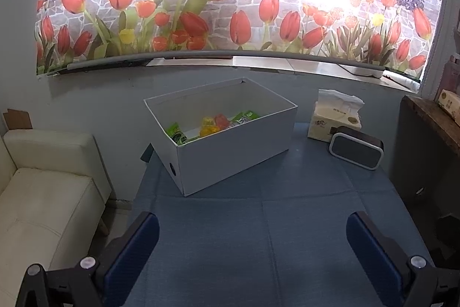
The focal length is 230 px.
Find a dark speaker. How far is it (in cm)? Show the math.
Location: (357, 147)
Edge pixels: (350, 163), (362, 132)
Size in the image = √((362 - 350)² + (163 - 132)²) = 33 px
Real size ≈ 8.1 cm
Depth = focal length × real size / size in the image = 230 × 8.1 / 33 = 56.5 cm
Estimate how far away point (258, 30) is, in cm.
59.1
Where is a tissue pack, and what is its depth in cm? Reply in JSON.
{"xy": [336, 120], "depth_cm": 56.1}
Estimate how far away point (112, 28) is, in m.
0.501
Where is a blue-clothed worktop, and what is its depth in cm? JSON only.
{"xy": [258, 243], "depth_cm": 35.1}
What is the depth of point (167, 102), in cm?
50.3
